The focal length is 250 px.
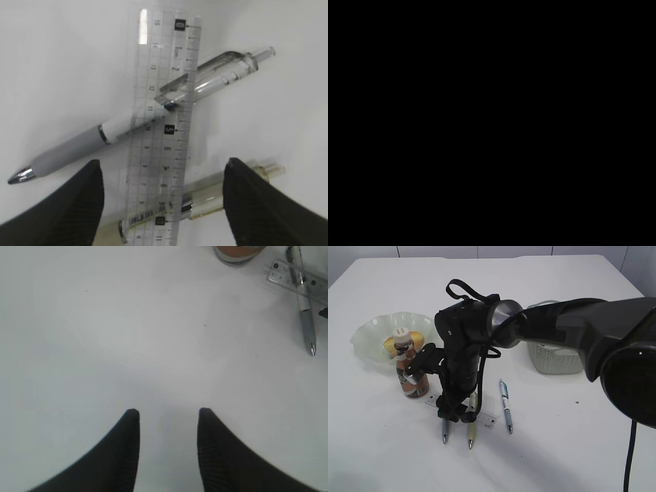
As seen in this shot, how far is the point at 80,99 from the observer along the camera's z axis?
0.427 ft

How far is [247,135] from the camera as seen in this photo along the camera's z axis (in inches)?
5.54

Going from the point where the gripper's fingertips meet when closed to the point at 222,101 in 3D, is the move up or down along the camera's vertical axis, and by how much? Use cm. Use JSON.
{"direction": "up", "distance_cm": 3.2}

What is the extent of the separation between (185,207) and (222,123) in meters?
0.049

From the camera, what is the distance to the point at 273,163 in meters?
0.145

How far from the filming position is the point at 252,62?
0.412 ft

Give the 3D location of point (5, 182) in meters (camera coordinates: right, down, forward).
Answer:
(-0.085, 0.037, 0.135)

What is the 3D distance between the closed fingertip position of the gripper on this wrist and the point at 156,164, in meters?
0.016

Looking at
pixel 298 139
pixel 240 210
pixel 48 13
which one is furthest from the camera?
pixel 298 139

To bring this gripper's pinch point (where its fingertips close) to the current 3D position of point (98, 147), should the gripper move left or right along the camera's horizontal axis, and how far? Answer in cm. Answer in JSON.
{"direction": "left", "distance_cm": 3.3}

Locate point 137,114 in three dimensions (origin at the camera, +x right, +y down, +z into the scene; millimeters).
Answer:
(-14, 0, 125)

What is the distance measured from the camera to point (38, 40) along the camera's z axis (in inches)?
4.88

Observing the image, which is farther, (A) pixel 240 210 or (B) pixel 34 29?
(B) pixel 34 29

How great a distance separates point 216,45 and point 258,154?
6.6cm

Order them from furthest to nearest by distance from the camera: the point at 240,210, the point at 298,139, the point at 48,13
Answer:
the point at 298,139 > the point at 48,13 > the point at 240,210

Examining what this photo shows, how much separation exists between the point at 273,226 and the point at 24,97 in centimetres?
12.3

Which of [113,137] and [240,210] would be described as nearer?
[240,210]

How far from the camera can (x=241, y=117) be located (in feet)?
0.454

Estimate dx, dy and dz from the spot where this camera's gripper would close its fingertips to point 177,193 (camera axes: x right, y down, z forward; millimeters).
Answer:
(8, 19, 19)

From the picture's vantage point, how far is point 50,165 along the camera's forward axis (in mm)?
126

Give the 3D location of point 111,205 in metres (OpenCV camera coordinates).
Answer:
(-0.030, 0.052, 0.142)

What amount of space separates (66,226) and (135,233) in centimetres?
7.0

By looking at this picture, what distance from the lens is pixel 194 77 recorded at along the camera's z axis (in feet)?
0.411

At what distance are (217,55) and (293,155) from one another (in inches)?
2.85

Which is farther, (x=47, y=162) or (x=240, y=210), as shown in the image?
(x=47, y=162)

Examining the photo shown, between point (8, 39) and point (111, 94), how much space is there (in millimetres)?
56

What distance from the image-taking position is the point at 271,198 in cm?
8.3
